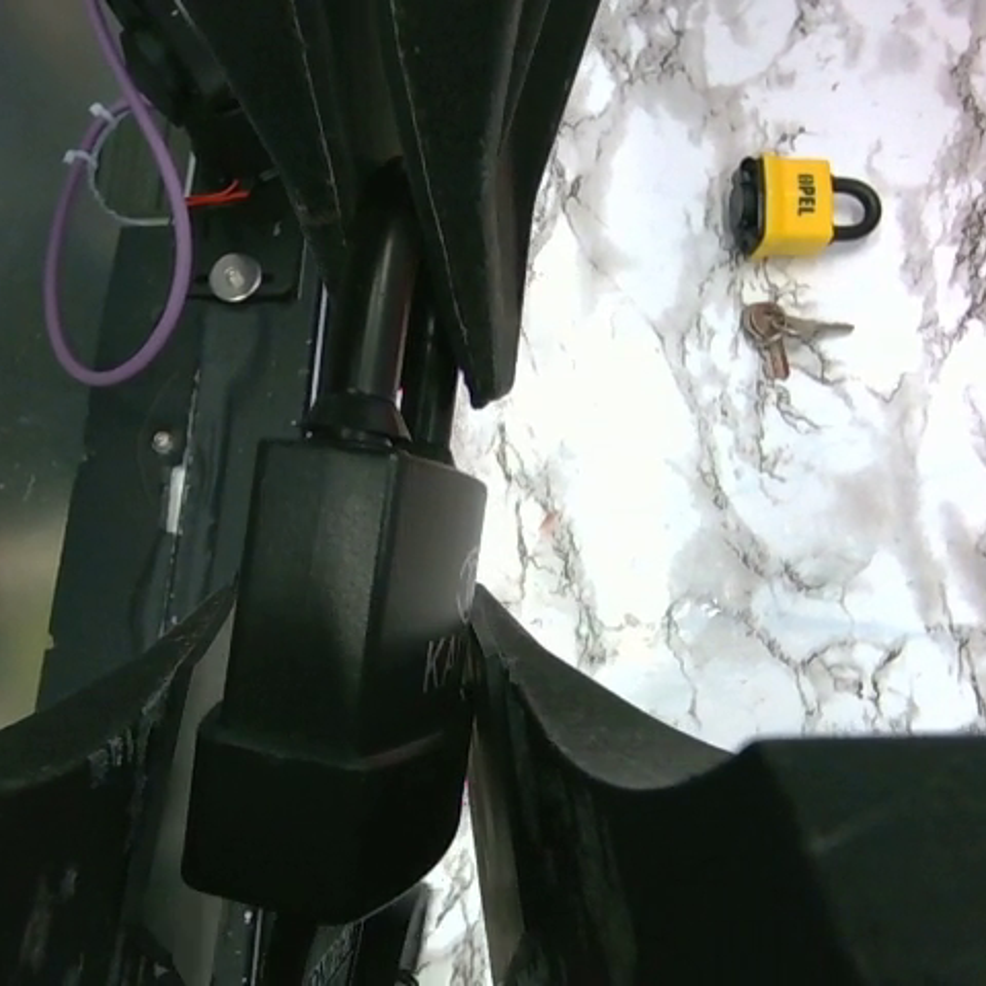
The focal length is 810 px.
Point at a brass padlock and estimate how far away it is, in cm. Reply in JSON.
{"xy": [781, 196], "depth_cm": 38.9}
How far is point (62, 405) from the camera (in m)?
0.45
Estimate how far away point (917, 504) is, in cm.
37.0
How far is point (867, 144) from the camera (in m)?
0.42
